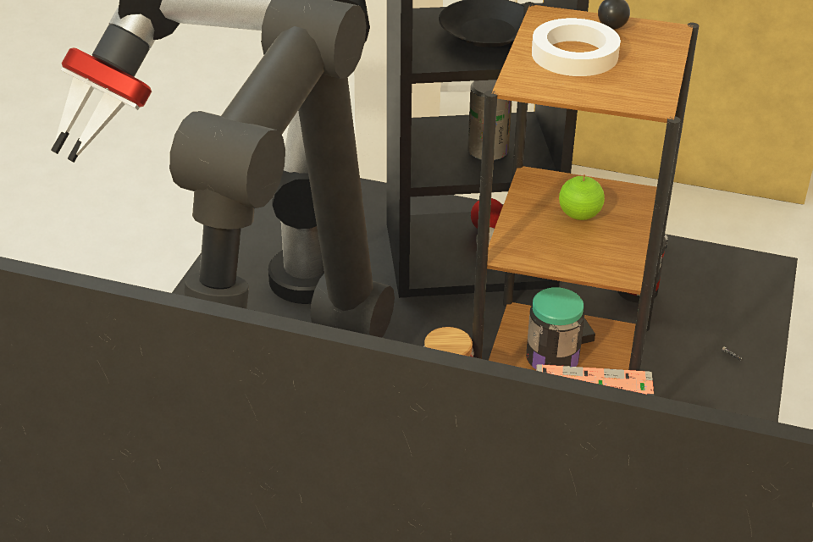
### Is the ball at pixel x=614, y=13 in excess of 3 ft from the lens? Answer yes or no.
Yes.

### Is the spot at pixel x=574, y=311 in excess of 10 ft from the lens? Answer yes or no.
No.

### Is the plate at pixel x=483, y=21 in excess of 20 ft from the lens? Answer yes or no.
No.

